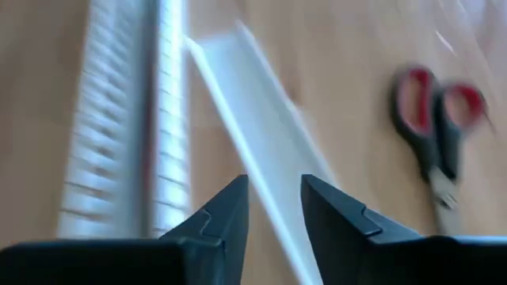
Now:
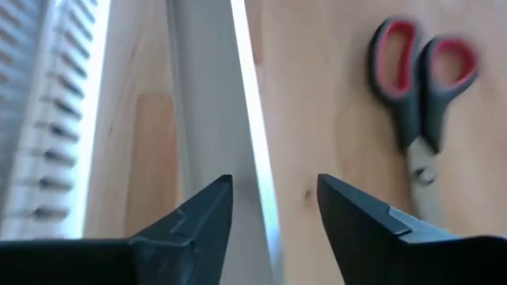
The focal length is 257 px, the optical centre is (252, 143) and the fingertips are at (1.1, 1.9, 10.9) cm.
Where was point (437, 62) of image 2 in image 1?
[449, 105]
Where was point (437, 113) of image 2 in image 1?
[453, 148]
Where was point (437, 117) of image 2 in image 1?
[453, 152]
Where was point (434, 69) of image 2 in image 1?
[447, 111]
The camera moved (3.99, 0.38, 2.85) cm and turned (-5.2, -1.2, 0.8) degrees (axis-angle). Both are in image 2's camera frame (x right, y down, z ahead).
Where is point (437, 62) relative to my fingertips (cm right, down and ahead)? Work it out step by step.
In image 1: (449, 105)
Lens distortion: small
Corrected for the turn = (449, 105) rotated by (5.2, 1.2, -0.8) degrees = (461, 77)
Shift in x = 461 − 437 = 24 px
Pixels from centre = 461 − 252 = 209 px
Depth = (focal length × move right − pixels from centre × move ahead) / shift = (257 × 3.99 − 209 × 2.85) / 24 = (1025.43 − 595.65) / 24 = 429.78 / 24 = 17.9 cm
Right of the camera ≈ 13.1 cm
Down from the camera ≈ -5.7 cm
From the fingertips = (right, down, depth) − fingertips = (13.1, -5.7, 17.9) − (1.1, 1.9, 10.9) = (12.0, -7.6, 7.0) cm
Is that point where the fingertips would close? no
